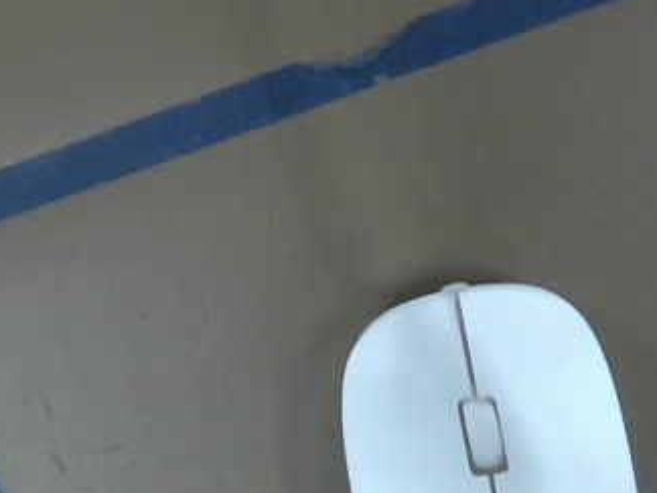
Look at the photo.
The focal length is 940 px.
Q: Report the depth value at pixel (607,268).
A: ~196 millimetres
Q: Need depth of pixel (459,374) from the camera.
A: ~186 millimetres
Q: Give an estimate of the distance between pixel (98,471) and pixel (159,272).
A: ~49 millimetres
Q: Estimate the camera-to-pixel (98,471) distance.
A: ~218 millimetres
